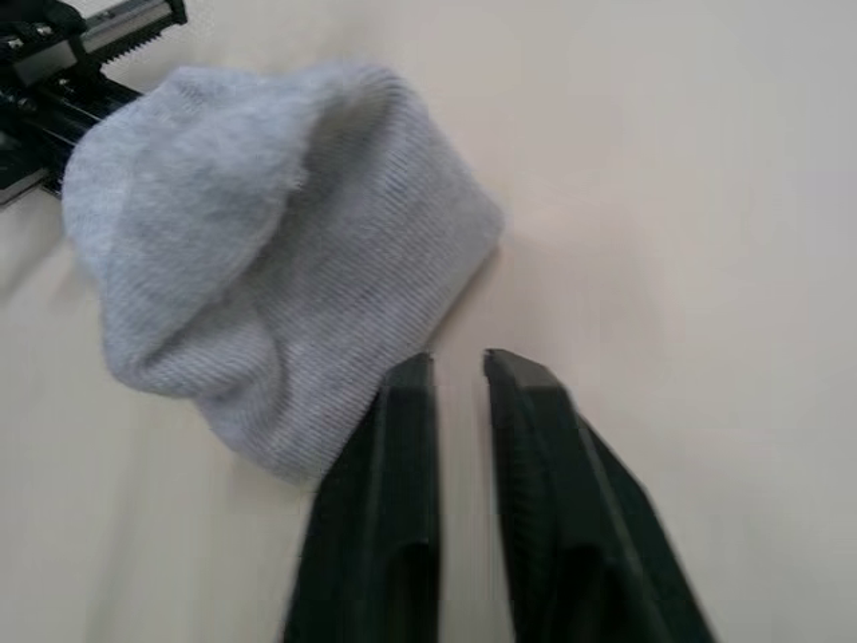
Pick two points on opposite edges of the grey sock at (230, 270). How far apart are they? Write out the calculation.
Actual size ≈ 6.3 cm
Endpoints: (139, 388), (386, 71)
Apparent size = √((386 − 139)² + (388 − 71)²) = 402 px
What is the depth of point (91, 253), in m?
0.094
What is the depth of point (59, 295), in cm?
20.8
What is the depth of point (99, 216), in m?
0.101
